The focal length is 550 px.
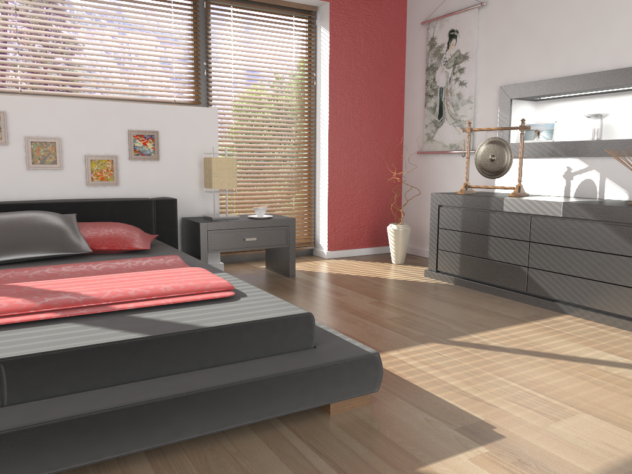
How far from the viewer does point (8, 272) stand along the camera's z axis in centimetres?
228

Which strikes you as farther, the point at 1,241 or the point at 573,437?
the point at 1,241

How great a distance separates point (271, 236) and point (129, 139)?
1.14m

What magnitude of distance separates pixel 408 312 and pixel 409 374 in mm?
908

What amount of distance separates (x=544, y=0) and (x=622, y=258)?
191 centimetres

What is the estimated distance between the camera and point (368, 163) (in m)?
4.80

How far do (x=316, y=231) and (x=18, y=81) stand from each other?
8.23ft

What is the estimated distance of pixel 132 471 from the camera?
1438 millimetres

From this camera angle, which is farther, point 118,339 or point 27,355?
point 118,339

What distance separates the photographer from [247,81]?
4.35m

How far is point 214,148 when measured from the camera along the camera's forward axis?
3.75 meters

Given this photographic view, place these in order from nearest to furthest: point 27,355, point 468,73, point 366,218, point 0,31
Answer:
point 27,355 → point 0,31 → point 468,73 → point 366,218

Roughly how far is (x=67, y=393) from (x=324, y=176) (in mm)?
3390

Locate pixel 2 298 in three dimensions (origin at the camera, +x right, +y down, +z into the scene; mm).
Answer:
(-1024, 200, 1786)

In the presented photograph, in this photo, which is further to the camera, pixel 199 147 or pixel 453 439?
pixel 199 147

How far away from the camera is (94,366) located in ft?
4.92

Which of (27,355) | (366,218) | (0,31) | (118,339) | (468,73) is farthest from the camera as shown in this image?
(366,218)

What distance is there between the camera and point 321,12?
4527mm

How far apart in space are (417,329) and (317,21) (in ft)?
9.84

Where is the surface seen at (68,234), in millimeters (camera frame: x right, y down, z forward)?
(-1286, -11, 2848)

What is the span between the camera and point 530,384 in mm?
2024

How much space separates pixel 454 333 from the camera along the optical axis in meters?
2.63

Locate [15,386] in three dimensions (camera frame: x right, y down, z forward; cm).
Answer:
(-77, 38, 140)
